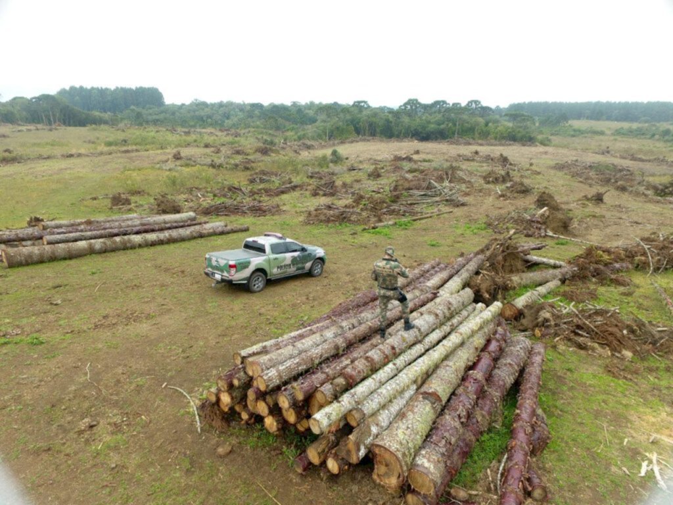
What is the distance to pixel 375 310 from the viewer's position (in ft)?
29.6

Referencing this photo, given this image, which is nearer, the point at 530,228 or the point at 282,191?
the point at 530,228

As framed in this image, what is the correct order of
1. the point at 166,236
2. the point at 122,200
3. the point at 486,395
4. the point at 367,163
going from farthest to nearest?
the point at 367,163 > the point at 122,200 > the point at 166,236 > the point at 486,395

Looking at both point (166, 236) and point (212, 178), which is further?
point (212, 178)

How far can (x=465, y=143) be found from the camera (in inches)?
2685

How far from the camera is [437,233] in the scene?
21172 millimetres

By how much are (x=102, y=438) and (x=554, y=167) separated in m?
49.8

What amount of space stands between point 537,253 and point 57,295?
19.4 metres

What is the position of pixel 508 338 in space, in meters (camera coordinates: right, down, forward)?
(4.28, 2.14, 9.00)

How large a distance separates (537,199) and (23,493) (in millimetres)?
26763

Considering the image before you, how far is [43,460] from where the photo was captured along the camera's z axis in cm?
582

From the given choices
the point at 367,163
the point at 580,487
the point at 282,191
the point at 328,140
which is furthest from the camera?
the point at 328,140

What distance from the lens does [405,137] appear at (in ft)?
259

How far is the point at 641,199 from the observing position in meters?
28.5

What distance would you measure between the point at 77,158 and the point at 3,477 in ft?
143

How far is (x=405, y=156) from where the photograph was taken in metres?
45.9

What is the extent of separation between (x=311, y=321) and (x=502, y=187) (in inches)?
1057

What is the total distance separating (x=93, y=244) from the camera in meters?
16.3

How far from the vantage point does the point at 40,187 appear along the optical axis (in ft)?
91.4

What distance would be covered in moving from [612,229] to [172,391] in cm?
2381

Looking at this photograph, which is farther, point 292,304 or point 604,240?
point 604,240

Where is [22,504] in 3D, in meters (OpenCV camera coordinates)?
(-4.43, 3.55, 5.09)

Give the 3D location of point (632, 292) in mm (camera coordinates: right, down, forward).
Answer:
(10165, 1388, 12398)
